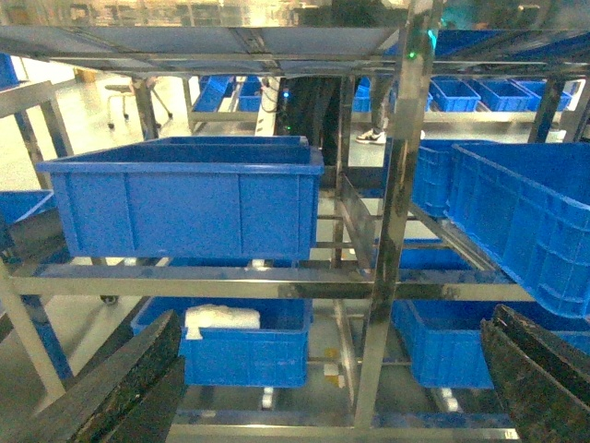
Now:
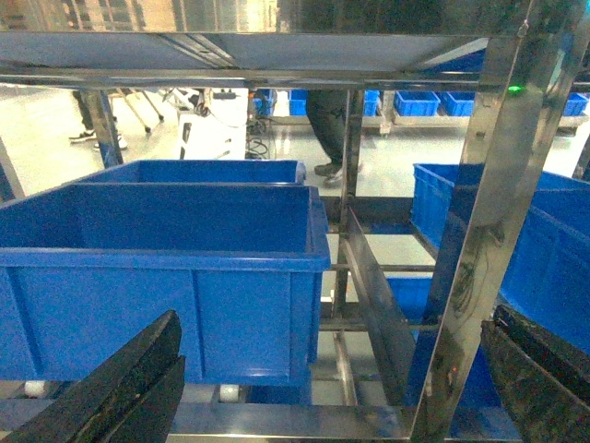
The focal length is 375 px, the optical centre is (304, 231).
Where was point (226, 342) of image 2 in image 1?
[257, 226]
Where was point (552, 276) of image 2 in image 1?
[477, 194]
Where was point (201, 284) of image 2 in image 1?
[243, 184]
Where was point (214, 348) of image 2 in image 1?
[249, 230]
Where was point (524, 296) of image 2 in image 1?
[463, 215]
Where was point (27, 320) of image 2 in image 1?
[130, 211]
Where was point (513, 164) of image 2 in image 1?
[413, 91]
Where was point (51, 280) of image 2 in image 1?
[148, 182]
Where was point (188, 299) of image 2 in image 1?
[234, 194]
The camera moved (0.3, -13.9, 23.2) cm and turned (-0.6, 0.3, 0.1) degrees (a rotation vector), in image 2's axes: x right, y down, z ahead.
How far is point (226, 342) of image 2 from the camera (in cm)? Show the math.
Match in image 1: (257, 226)
Lens distortion: small
With the camera's turn undone = (257, 226) rotated by (0.6, -0.3, -0.1) degrees = (255, 222)
Disparity in y = 222 − 342 = -120 px
Pixels from centre = 222 − 231 = -9 px
Depth = (focal length × move down − pixels from centre × move ahead) / disparity = (375 × (-13.9) − (-9) × 23.2) / (-120) = (-5212.5 − (-208.8)) / (-120) = -5003.7 / (-120) = 41.7 cm
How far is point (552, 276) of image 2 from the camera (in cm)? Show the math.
Match in image 1: (477, 194)
Lens distortion: small
With the camera's turn undone = (477, 194) rotated by (0.6, -0.3, -0.1) degrees = (475, 190)
Disparity in y = 190 − 276 = -86 px
Pixels from centre = 190 − 231 = -41 px
Depth = (focal length × move down − pixels from centre × move ahead) / disparity = (375 × (-13.9) − (-41) × 23.2) / (-86) = (-5212.5 − (-951.2)) / (-86) = -4261.3 / (-86) = 49.6 cm
